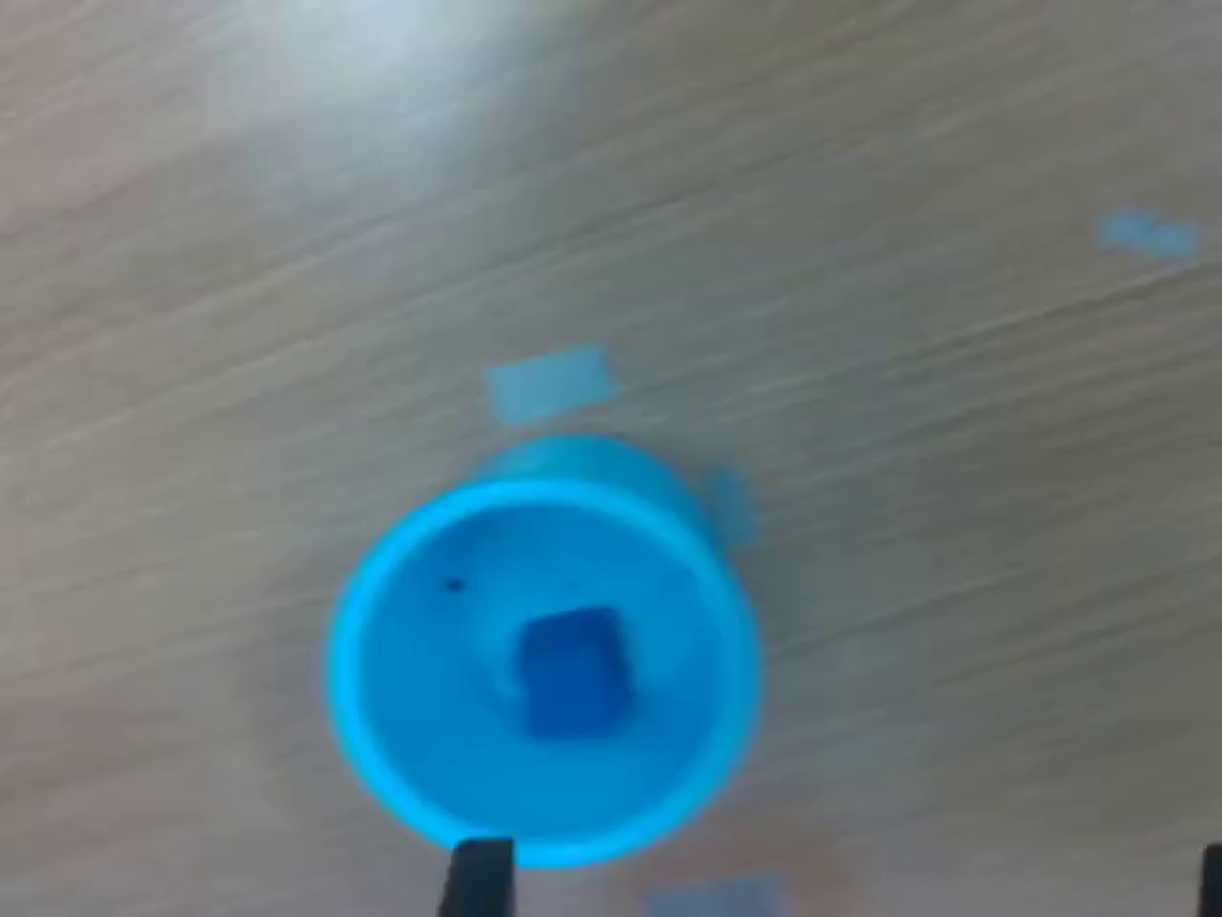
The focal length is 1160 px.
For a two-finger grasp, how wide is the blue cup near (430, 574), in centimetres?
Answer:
10.4 centimetres
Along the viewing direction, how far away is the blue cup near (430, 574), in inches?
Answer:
12.6 inches
